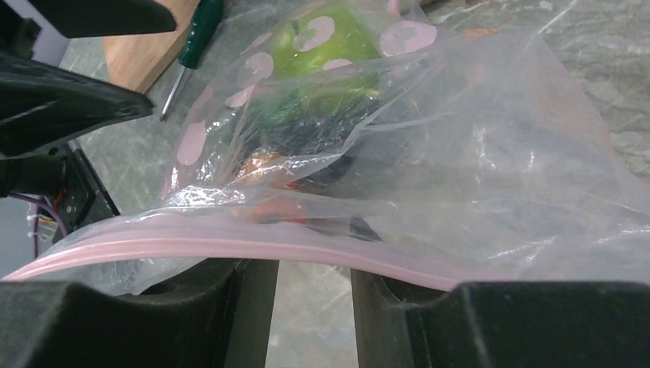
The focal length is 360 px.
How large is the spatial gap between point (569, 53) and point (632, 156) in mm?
71

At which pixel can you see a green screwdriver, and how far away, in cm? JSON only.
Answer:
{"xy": [192, 36], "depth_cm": 40.3}

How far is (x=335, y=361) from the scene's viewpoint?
0.269 meters

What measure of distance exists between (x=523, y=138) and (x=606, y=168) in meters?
0.045

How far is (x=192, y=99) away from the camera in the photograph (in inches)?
16.46

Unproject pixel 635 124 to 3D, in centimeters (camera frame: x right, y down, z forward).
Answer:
(17.0, -3.2, 19.4)

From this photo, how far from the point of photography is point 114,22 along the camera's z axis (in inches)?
8.41

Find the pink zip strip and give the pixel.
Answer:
(218, 246)

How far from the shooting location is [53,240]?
1.780 ft

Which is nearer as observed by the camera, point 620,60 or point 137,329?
point 137,329

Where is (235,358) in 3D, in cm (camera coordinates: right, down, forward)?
(-1.9, 3.7, 7.6)

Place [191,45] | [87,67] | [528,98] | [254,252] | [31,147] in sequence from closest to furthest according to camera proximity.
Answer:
[254,252]
[31,147]
[528,98]
[191,45]
[87,67]

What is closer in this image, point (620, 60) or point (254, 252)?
point (254, 252)

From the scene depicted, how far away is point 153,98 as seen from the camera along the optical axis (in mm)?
467

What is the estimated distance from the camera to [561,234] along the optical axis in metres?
0.196

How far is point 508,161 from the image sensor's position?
0.206 m

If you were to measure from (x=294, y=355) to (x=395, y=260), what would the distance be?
0.230 metres

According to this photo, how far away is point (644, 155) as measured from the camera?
0.623 feet

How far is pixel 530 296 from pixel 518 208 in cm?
19.1
